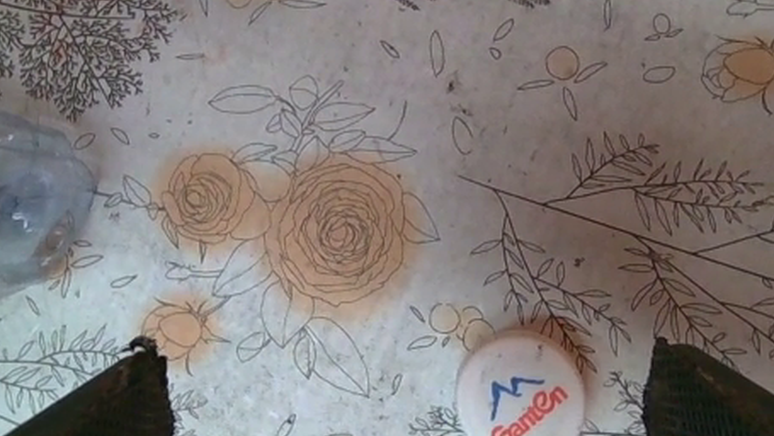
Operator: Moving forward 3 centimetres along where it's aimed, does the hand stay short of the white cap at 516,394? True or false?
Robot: true
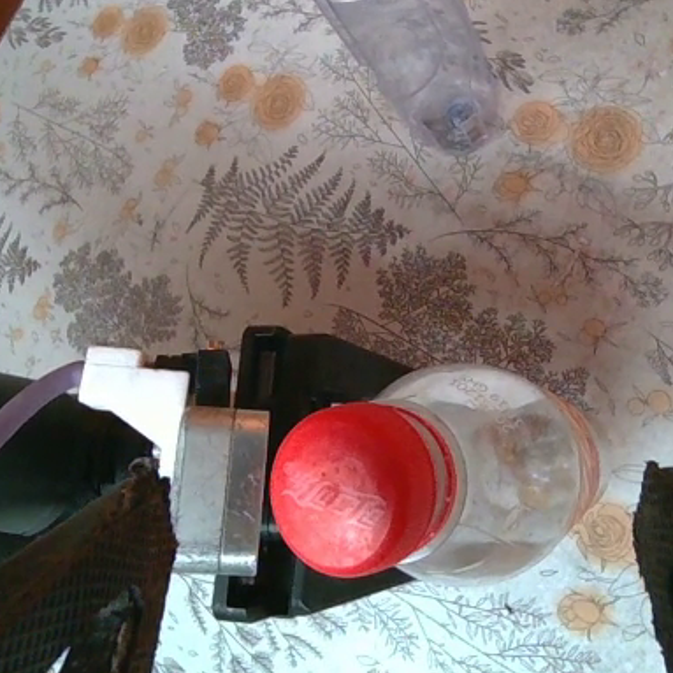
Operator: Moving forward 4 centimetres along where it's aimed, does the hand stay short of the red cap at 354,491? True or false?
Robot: false
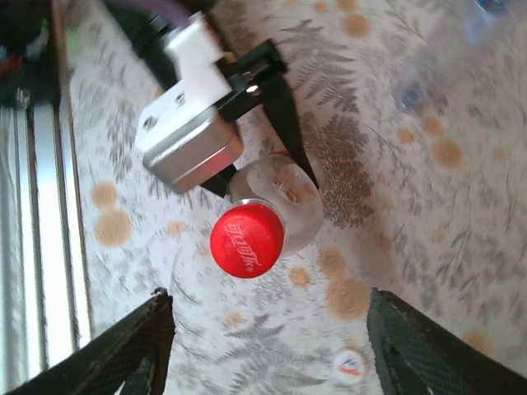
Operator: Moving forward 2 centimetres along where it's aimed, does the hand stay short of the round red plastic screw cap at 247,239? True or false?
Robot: true
